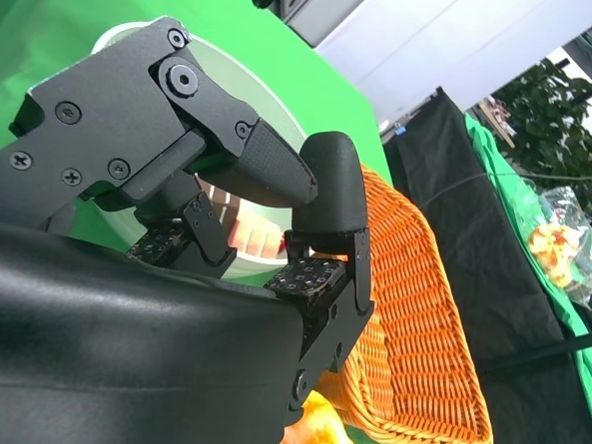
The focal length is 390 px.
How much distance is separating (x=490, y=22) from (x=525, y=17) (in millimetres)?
208

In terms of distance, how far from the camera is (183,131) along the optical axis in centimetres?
10.1

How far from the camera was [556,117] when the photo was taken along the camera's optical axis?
3684mm

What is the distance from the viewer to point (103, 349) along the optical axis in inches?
2.55

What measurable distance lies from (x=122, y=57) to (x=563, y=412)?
87.7cm

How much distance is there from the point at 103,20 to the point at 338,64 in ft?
6.646

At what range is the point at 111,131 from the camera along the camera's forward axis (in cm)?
8.8

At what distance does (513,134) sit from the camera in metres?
2.809

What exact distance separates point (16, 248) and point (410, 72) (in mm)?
2555

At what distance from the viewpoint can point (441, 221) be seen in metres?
1.006

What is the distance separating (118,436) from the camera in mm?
68

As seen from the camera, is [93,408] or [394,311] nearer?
[93,408]

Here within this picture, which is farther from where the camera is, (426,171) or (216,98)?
(426,171)

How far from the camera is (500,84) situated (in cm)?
248.4

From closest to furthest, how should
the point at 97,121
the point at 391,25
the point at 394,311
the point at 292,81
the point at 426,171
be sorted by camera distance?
1. the point at 97,121
2. the point at 394,311
3. the point at 292,81
4. the point at 426,171
5. the point at 391,25

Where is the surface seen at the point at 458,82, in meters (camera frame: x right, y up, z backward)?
(1.028, 0.883, -2.434)

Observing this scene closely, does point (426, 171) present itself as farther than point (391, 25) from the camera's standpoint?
No

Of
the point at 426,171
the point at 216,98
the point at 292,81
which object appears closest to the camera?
the point at 216,98

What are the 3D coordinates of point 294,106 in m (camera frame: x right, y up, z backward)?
(-0.003, 0.179, -0.603)

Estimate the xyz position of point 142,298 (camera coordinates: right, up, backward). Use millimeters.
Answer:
(-28, -14, -72)

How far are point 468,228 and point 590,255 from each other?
0.266 m

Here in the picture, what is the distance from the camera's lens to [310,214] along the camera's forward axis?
0.163 metres

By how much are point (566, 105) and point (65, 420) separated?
463.3 centimetres
